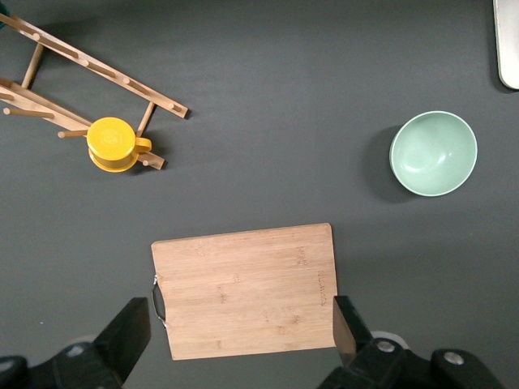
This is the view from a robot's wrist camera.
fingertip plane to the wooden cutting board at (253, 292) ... 41 cm.
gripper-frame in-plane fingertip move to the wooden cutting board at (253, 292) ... Left: 1 cm / down: 15 cm.
